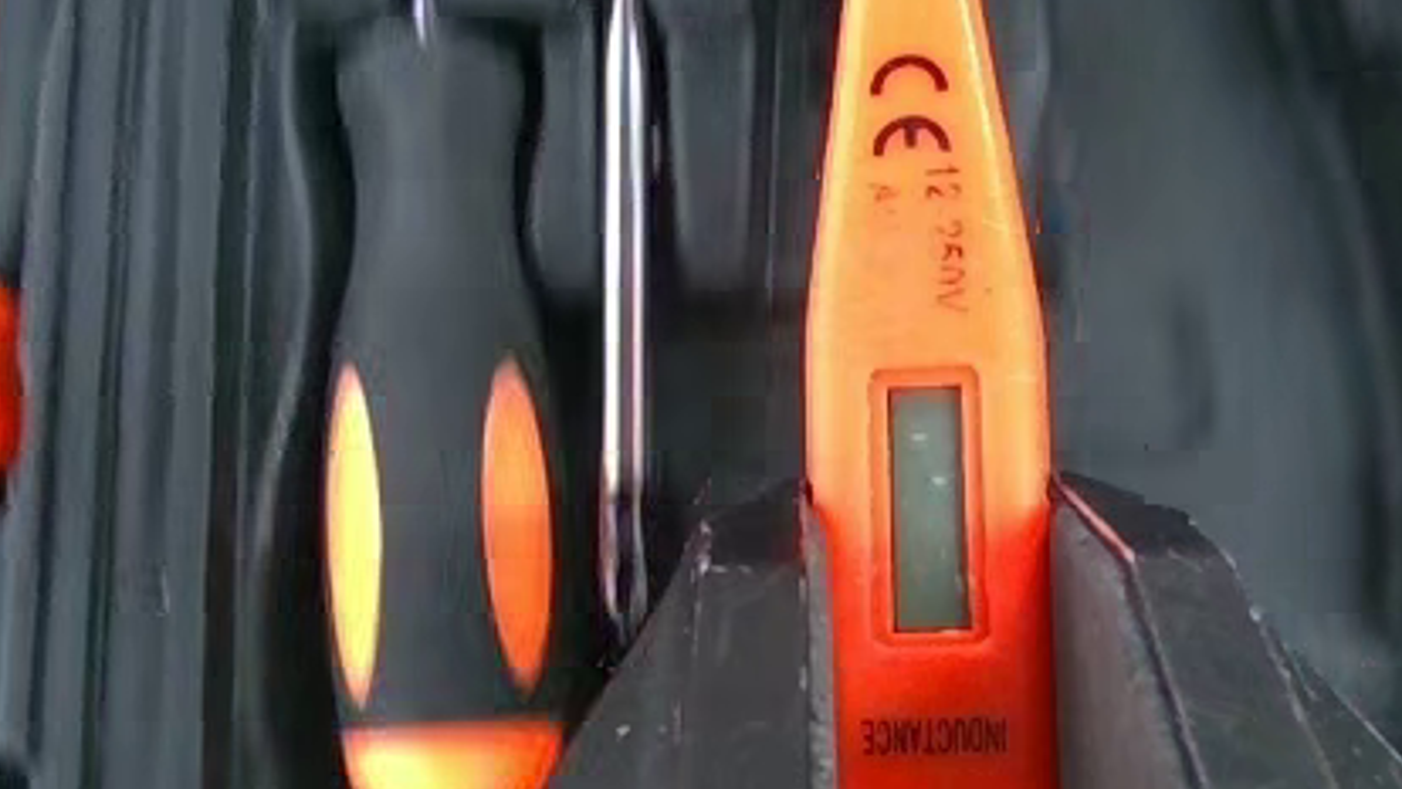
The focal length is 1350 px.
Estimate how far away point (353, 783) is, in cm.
12.6
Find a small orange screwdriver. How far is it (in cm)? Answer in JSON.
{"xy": [905, 313], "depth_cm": 9.1}
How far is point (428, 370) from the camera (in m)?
0.132
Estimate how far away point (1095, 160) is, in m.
0.148
